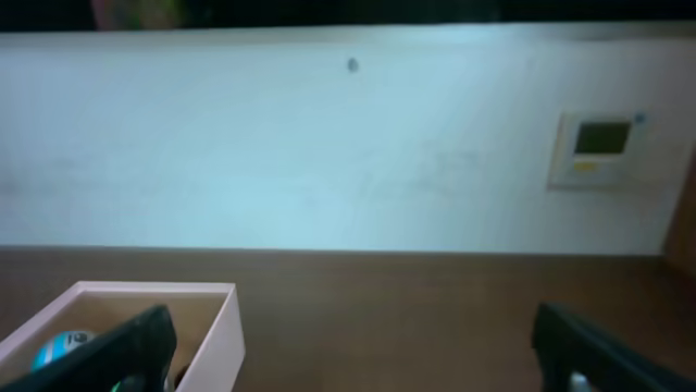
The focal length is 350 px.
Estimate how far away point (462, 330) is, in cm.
46.8
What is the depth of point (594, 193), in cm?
60.1
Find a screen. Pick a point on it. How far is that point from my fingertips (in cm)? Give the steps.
Where the fingertips would meet: pixel (344, 324), depth: about 9.5 cm
Screen: pixel (597, 147), depth: about 57.1 cm
Ahead = object depth - fingertip depth = 57.1 - 9.5 = 47.6 cm
Right of the fingertips: about 41.3 cm
Down from the fingertips: about -11.2 cm
Straight-line distance = sqrt(ahead^2 + right^2 + down^2) = sqrt(47.6^2 + 41.3^2 + (-11.2)^2) = 64.0 cm
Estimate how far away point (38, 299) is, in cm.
54.2
